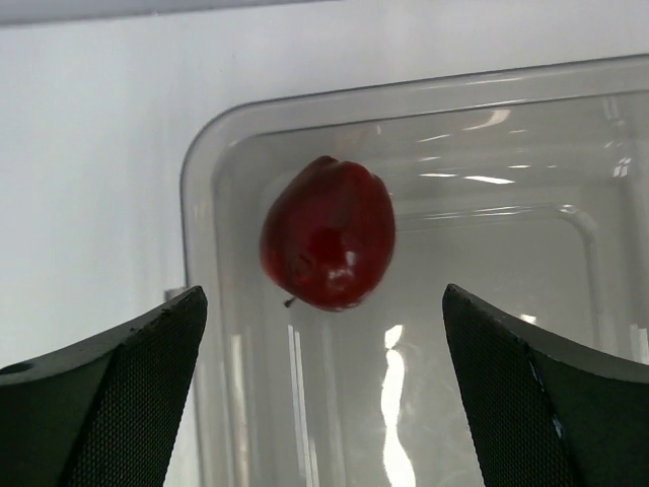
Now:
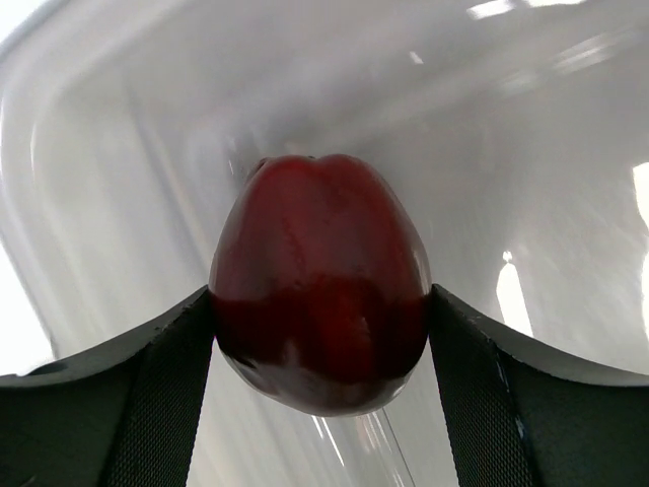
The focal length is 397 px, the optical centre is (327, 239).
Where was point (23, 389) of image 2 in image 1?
on the gripper
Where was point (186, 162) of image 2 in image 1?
[256, 197]
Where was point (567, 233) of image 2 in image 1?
hidden
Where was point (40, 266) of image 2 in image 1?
[98, 235]
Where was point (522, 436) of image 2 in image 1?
on the gripper
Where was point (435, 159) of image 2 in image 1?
[421, 246]
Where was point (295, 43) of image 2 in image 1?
[358, 151]
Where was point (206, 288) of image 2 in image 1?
on the gripper
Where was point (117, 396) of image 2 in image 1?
on the gripper
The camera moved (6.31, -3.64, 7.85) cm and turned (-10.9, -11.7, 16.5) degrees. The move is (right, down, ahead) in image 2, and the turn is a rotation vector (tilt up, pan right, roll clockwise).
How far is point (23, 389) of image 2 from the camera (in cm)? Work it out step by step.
In image 1: it moves with the camera, so can't triangulate
Depth by eye ≈ 5.4 cm
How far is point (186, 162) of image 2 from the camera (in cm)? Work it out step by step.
In image 1: (256, 197)
Lens distortion: small
Without the rotation = (256, 197) rotated by (10.9, 11.7, -16.5) degrees = (316, 131)
Parallax in x = 316 − 186 = 130 px
Pixels from centre = 316 − 327 = -11 px
Depth = (focal length × move right − pixels from centre × move ahead) ÷ parallax = (397 × 6.31 − (-11) × 7.85) ÷ 130 = (2505.07 − (-86.35)) ÷ 130 = 2591.42 ÷ 130 = 19.9 cm
